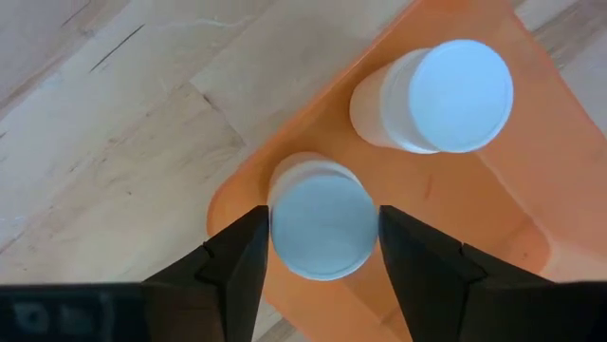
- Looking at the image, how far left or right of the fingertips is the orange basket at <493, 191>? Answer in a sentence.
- To be in line with the orange basket at <493, 191>, the fingertips should slide 102 mm to the right.
